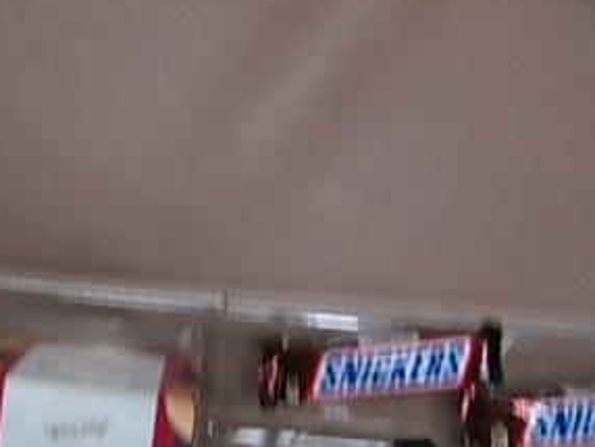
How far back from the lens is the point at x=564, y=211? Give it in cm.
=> 51.8 cm.
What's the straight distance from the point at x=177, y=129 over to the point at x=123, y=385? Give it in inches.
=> 6.6 in.
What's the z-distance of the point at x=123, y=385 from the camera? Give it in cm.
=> 39.3 cm.
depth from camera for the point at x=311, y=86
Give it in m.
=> 0.496 m.
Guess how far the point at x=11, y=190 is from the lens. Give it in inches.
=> 18.7 in.
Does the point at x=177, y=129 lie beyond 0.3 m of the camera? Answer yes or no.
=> Yes.
